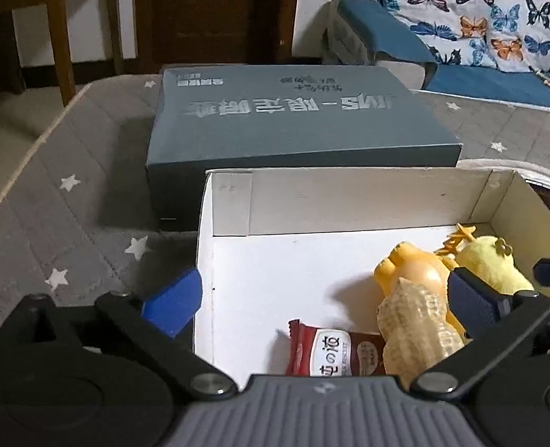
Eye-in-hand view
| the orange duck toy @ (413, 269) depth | 9.6 in. |
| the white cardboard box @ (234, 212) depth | 12.0 in. |
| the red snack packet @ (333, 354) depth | 8.7 in. |
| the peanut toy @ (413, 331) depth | 7.6 in. |
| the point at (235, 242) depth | 12.5 in. |
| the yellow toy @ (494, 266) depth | 9.5 in. |
